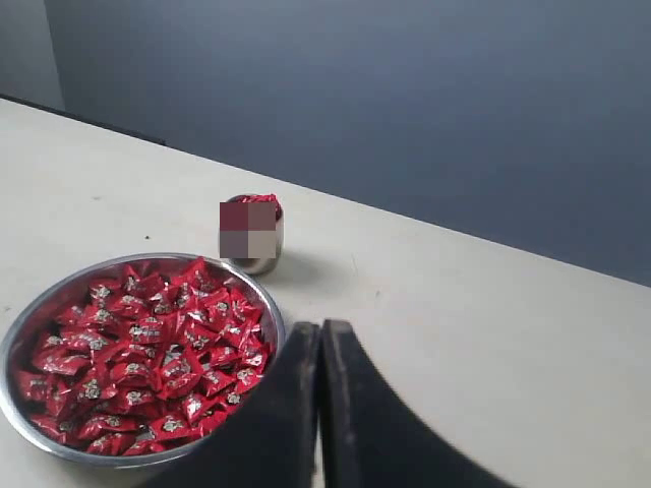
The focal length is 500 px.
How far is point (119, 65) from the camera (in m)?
1.149
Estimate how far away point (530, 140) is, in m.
0.892
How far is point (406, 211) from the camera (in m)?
1.061
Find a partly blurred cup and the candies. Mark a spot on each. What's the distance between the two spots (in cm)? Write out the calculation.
Partly blurred cup: pixel (265, 259), depth ≈ 56.0 cm
Candies: pixel (143, 356), depth ≈ 44.7 cm
Difference in the image plane ≈ 12.2 cm
Depth difference = 56.0 - 44.7 = 11.3 cm
Straight-line distance = √(difference in the image plane² + depth difference²) = √(12.2² + 11.3²) = 16.6 cm
